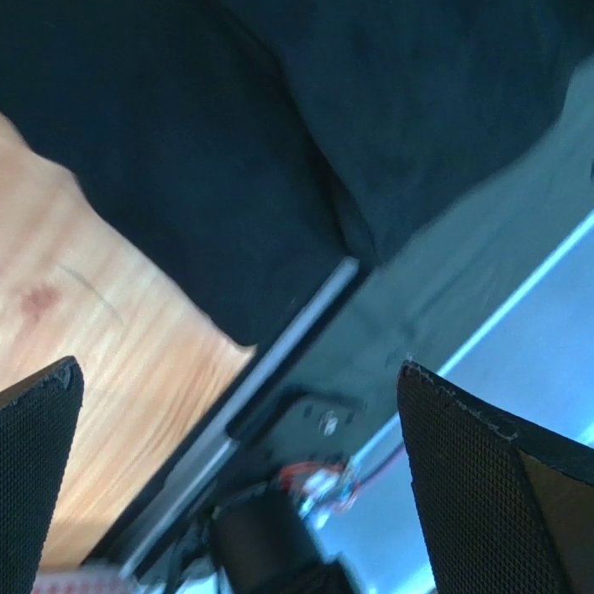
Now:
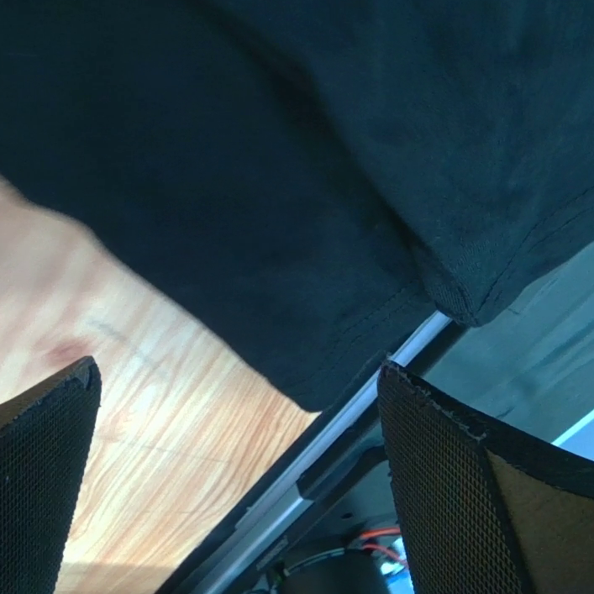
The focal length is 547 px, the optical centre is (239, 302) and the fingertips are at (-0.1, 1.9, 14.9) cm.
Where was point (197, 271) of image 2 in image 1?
[164, 220]
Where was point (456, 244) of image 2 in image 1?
[370, 196]
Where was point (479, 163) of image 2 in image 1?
[384, 132]
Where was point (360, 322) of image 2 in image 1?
[289, 269]
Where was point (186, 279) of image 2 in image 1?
[154, 226]
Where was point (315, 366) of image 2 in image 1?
[252, 311]
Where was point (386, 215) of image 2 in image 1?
[313, 172]
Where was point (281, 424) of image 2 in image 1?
[218, 368]
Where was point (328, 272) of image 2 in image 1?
[267, 223]
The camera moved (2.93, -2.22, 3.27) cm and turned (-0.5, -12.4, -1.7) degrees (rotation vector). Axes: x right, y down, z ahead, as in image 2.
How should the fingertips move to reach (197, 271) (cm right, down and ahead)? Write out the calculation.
Same point in image 1: (164, 220)
Lens distortion: small
Without the rotation = (164, 220) rotated by (0.5, 12.4, 1.7) degrees = (285, 215)
Parallax in x = 285 - 197 = 88 px
Pixels from centre = 285 - 239 = 46 px
Depth = (focal length × move right - pixels from centre × move ahead) / parallax = (547 × 2.93 - 46 × 3.27) / 88 = (1602.71 - 150.42) / 88 = 1452.29 / 88 = 16.5 cm
Right of the camera = (x - centre x) × depth / focal length = (197 - 239) × 16.5 / 547 = -1.3 cm
Down from the camera = (y - centre y) × depth / focal length = (271 - 302) × 16.5 / 547 = -0.9 cm
Offset = (right, down, depth) - fingertips = (-1.3, -0.9, 16.5) - (-0.1, 1.9, 14.9) = (-1.2, -2.8, 1.6) cm
Would the fingertips close on that exact spot? no
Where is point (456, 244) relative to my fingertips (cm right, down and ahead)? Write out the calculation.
Same point in image 1: (370, 196)
Lens distortion: small
Without the rotation = (370, 196) rotated by (0.5, 12.4, 1.7) degrees = (508, 188)
Parallax in y = 188 - 244 = -56 px
Pixels from centre = 188 - 302 = -114 px
Depth = (focal length × move down - pixels from centre × move ahead) / parallax = (547 × (-2.22) - (-114) × 3.27) / (-56) = (-1214.34 - (-372.78)) / (-56) = -841.56 / (-56) = 15.0 cm
Right of the camera = (x - centre x) × depth / focal length = (456 - 239) × 15.0 / 547 = 6.0 cm
Down from the camera = (y - centre y) × depth / focal length = (244 - 302) × 15.0 / 547 = -1.6 cm
Offset = (right, down, depth) - fingertips = (6.0, -1.6, 15.0) - (-0.1, 1.9, 14.9) = (6.1, -3.5, 0.1) cm
Would the fingertips close on that exact spot? no
